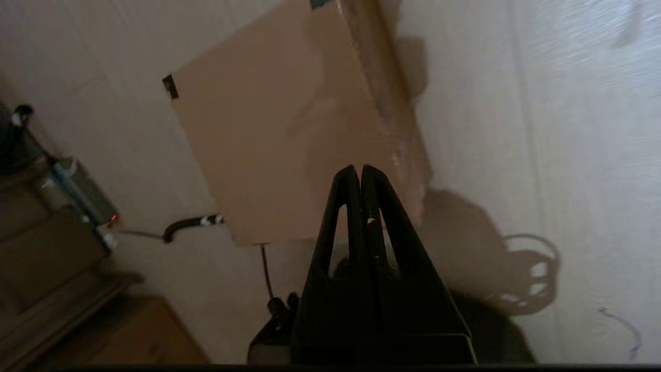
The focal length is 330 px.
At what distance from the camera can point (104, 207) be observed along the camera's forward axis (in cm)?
86.3

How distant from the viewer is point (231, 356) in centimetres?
101.8

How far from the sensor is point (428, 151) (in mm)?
503

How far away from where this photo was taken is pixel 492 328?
0.579 metres

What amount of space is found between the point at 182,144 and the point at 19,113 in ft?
1.696

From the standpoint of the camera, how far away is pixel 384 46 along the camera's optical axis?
0.444 m

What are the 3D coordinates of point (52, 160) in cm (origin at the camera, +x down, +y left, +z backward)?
(-7.0, 73.7, -86.4)

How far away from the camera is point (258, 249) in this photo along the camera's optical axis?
760 mm

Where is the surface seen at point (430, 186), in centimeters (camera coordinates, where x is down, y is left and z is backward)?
(-0.1, -15.7, -52.7)

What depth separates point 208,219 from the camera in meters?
0.733

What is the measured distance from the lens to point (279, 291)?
80.2cm

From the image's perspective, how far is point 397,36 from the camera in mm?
447

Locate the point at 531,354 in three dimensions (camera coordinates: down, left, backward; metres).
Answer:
(0.313, -0.372, -0.613)

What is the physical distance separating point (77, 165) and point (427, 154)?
85.9 centimetres
